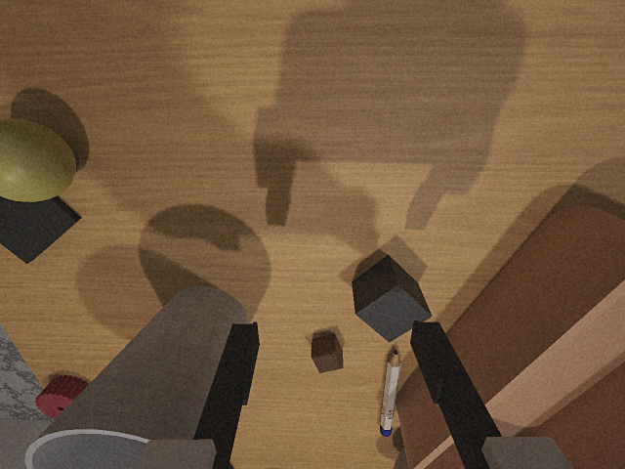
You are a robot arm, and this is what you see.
Of the pencil at (390, 394) and the bin at (531, 332), the one farther from the camera is the pencil.
The camera sees the tile at (33, 225) at a depth of 199 mm.
The z-distance from the camera to the cube at (327, 353) is 223 mm.
The straight-line distance between the pencil at (390, 394) and the ball at (33, 161) is 284 mm.
The depth at the block at (389, 299) is 179 mm.
From the lens, the ball at (33, 161) is about 148 mm away.
